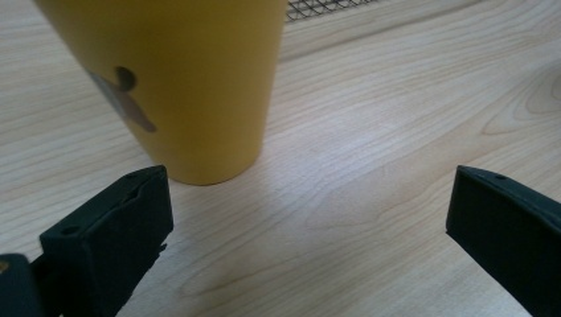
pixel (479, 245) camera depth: 2.9 inches
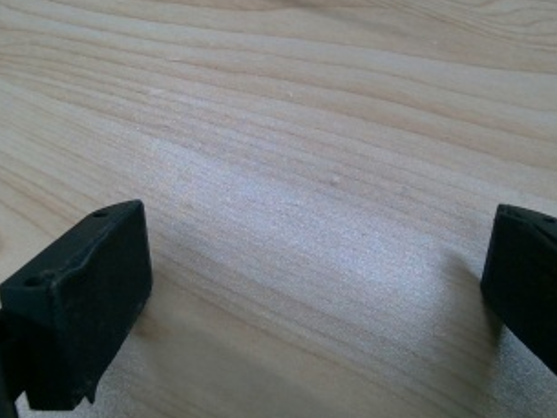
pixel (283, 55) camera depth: 5.3 inches
